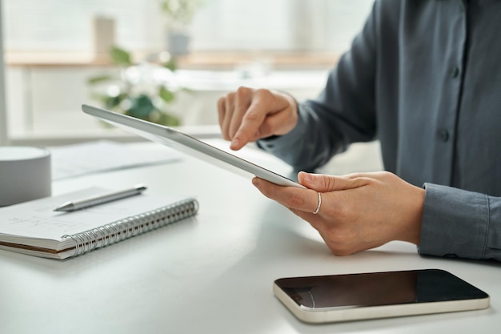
The shirt cuff at x=454, y=223 has a width of 7.0 cm.
Measured end to end, the black smartphone is approximately 15.6 cm.
To grasp the notebook spiral binding, the gripper must open about 1.6 cm.
Between the notebook spiral binding and the black smartphone, the greater distance from the camera belongs to the notebook spiral binding.
The estimate for the length of the white tablet is 19.2 cm.
